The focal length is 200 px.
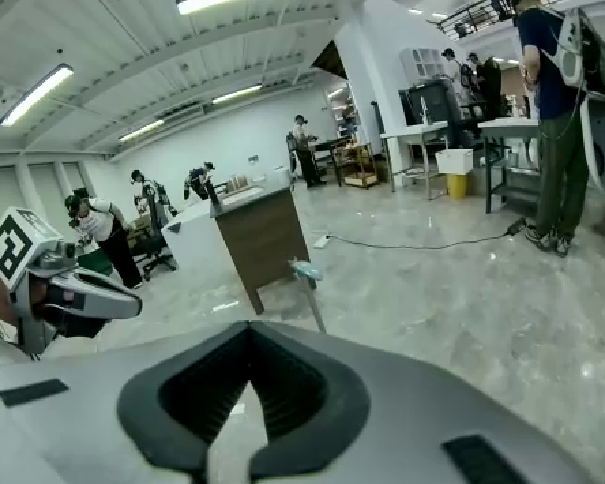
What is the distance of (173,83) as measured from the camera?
2.486 m

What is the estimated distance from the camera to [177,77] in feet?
7.714

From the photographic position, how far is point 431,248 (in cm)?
149.8

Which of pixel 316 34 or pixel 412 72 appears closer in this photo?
pixel 316 34

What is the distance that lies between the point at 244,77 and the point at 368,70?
2403 millimetres

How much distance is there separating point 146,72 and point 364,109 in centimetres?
351.6

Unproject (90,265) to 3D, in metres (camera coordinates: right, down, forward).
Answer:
(-3.183, 0.465, 2.138)

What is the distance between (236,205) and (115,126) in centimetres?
412.7

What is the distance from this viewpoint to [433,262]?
1.367 meters

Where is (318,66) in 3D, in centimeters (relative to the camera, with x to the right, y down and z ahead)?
(54.8, -385.9, 373.1)

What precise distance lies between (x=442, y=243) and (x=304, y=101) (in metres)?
4.201

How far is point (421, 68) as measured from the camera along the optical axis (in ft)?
9.659

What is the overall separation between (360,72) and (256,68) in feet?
6.574

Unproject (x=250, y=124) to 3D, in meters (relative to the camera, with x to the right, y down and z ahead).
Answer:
(-1.044, -2.523, 3.895)

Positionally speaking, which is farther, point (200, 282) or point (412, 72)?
point (412, 72)

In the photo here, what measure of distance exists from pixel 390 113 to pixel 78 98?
4.278m

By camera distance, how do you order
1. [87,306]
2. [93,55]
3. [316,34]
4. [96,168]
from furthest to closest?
1. [96,168]
2. [316,34]
3. [93,55]
4. [87,306]

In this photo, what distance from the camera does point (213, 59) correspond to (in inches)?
92.37

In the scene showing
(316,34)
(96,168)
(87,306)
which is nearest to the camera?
(87,306)

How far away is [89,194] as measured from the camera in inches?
112.12

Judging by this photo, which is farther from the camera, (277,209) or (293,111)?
(293,111)

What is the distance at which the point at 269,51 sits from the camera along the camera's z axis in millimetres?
2693

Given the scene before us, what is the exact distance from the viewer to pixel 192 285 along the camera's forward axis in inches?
73.70
